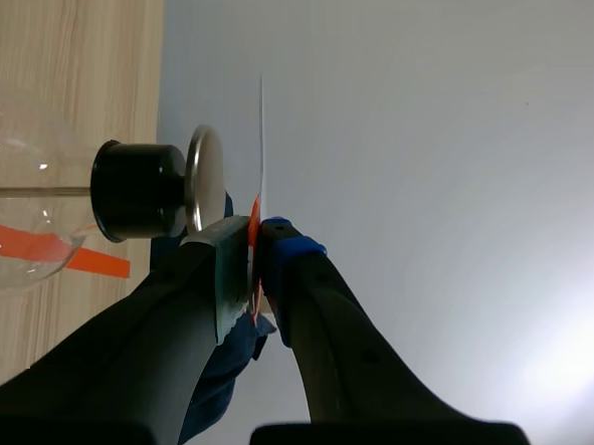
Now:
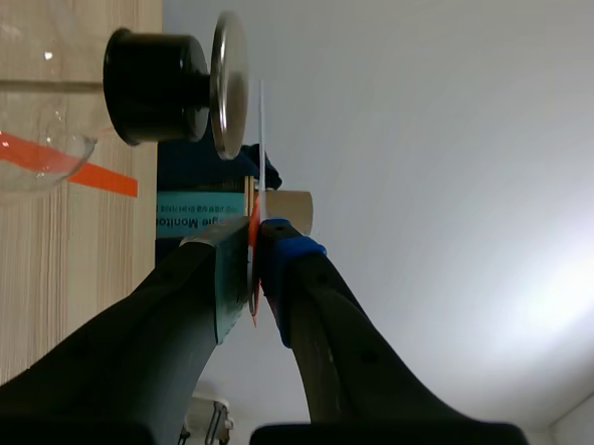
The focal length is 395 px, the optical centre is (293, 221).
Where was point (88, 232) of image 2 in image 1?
[78, 322]
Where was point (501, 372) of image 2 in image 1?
out of view
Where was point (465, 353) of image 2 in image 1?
hidden
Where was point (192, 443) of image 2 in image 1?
out of view
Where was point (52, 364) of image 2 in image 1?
on the gripper
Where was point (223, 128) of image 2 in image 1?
[198, 224]
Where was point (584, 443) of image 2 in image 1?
out of view
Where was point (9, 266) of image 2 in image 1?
out of view
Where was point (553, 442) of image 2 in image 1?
out of view
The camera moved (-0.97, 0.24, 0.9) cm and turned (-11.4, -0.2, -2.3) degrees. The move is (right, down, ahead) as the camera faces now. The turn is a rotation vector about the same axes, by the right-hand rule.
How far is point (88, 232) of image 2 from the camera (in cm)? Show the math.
Match in image 1: (78, 322)
Lens distortion: small
Corrected for the turn = (78, 322) rotated by (11.4, 0.2, 2.3) degrees = (84, 233)
Shift in x = 84 - 88 = -4 px, too small to triangulate
Estimated depth: about 33.0 cm
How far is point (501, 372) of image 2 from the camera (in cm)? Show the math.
Match in image 1: out of view, so can't triangulate
Estimated depth: about 180.5 cm
